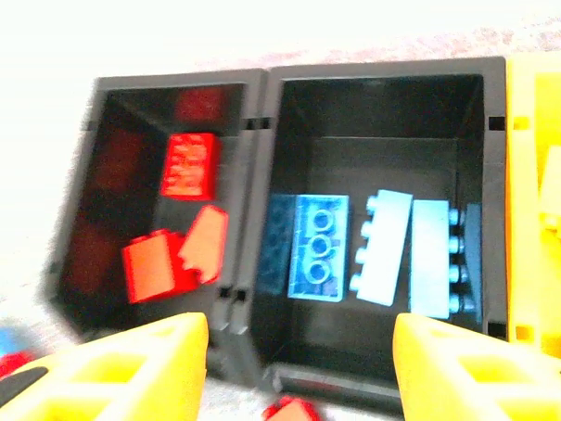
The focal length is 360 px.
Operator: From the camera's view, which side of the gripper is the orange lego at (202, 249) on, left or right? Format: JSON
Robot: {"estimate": "left"}
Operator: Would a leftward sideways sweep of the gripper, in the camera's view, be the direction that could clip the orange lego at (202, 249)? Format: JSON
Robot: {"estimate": "yes"}
